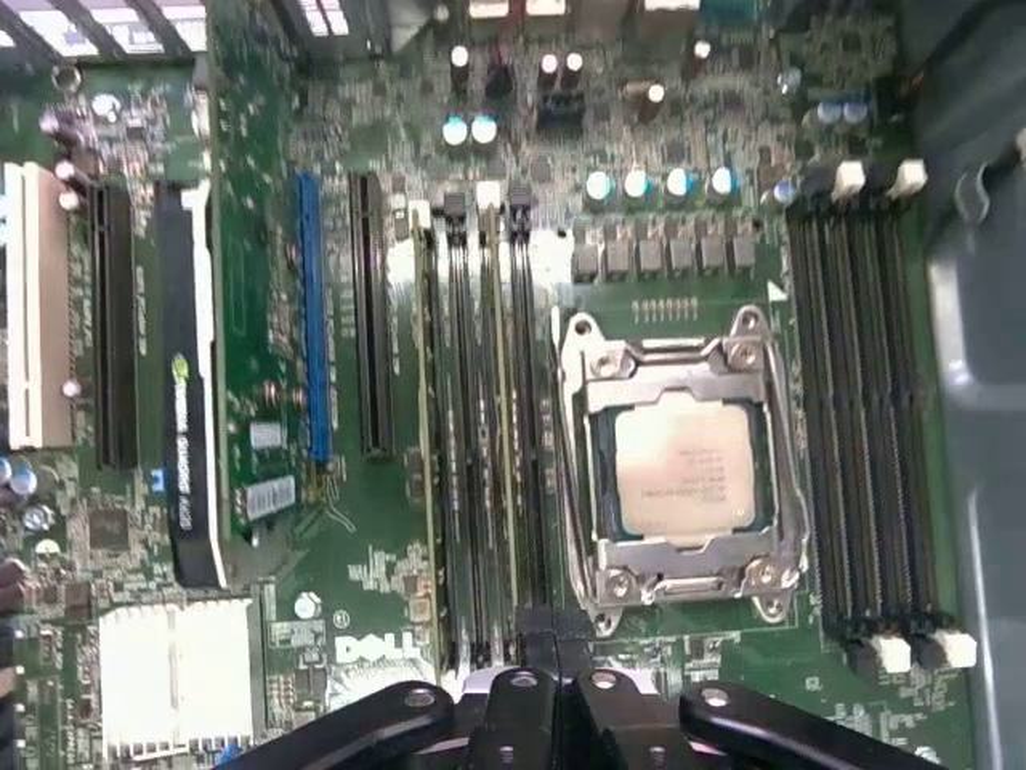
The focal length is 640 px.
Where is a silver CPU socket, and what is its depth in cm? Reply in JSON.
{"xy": [682, 493], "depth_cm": 19.9}
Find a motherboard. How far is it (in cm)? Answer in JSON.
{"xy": [518, 312], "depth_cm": 20.6}
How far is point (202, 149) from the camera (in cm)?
20.8
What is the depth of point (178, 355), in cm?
13.5
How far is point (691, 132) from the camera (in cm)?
21.4
